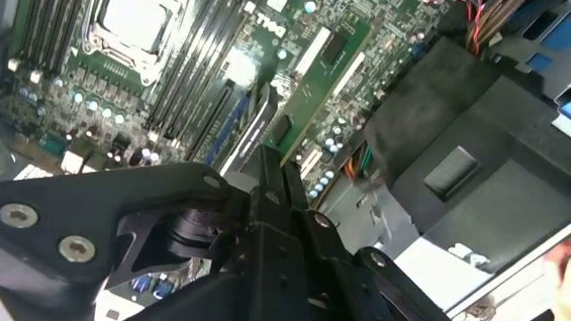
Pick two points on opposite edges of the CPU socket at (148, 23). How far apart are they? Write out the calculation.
Physical size ≈ 7.9 cm
Edges: (89, 4), (182, 34)
Size in the image = √((182 − 89)² + (34 − 4)²) = 98 px
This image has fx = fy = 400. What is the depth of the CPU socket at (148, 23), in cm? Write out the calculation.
Distance = focal length × physical size / size in the image = 400 × 7.9 / 98 = 32.2 cm
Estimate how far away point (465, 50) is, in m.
0.27
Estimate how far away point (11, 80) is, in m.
0.37
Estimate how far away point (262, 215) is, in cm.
11.0
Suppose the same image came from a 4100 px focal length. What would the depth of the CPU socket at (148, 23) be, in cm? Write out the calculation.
Distance = focal length × physical size / size in the image = 4100 × 7.9 / 98 = 330.5 cm
